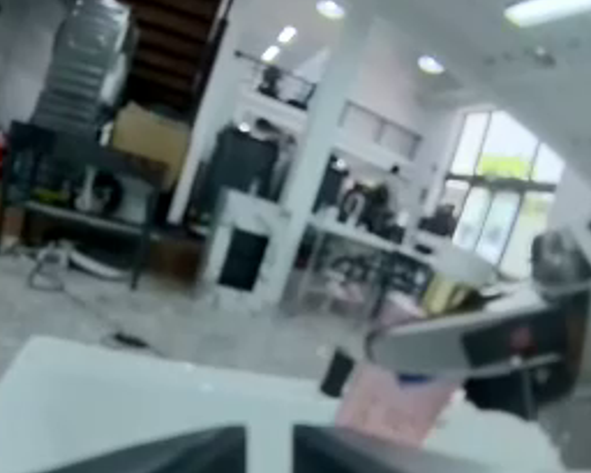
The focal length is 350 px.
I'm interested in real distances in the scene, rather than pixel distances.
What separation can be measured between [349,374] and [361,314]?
279.6cm

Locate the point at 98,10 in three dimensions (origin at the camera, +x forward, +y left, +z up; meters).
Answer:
(2.155, 1.462, 1.759)

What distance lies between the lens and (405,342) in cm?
18.1

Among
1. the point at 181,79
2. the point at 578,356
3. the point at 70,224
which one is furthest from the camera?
the point at 181,79

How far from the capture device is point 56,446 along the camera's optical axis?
0.268 metres

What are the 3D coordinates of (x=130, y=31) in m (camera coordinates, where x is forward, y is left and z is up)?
(2.393, 1.289, 1.676)

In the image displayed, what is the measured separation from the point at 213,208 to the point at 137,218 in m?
0.615

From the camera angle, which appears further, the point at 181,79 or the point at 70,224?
the point at 181,79

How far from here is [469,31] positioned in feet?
8.927

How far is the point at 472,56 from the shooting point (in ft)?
9.876

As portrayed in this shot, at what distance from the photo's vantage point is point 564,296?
14.1 centimetres

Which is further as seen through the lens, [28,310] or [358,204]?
[358,204]

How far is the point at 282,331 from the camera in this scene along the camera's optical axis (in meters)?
2.269

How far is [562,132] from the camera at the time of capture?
3.697 metres

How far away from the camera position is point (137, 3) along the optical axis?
111.71 inches

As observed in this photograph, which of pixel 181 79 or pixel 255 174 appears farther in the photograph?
pixel 181 79

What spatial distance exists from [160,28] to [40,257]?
8.799ft

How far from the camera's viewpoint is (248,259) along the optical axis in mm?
2272

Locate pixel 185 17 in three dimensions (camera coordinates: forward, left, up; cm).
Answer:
(307.1, 105.6, 222.0)

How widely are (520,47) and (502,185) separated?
14.281 feet

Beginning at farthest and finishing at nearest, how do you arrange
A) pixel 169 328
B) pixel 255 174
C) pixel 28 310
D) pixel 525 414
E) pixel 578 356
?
pixel 255 174 > pixel 169 328 > pixel 28 310 > pixel 525 414 > pixel 578 356

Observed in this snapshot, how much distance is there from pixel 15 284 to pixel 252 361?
1345 millimetres

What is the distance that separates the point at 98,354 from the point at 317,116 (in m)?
2.512
